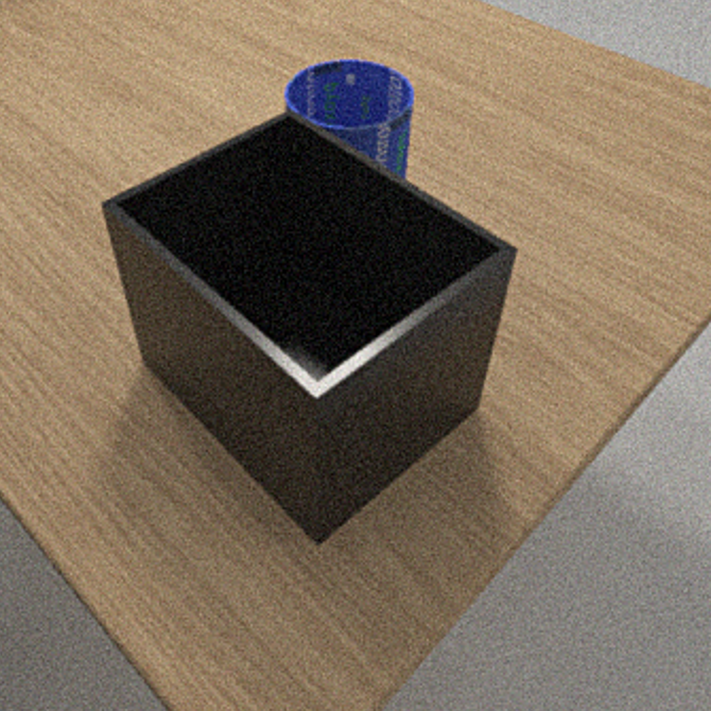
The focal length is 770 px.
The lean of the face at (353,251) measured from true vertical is 0 degrees.
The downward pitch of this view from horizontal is 51 degrees.
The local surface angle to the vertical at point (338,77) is 0 degrees.
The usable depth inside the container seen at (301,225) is 14.8 cm.
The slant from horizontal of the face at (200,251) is 90 degrees.
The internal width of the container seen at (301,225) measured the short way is 14.1 cm.
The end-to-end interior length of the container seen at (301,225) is 18.4 cm.
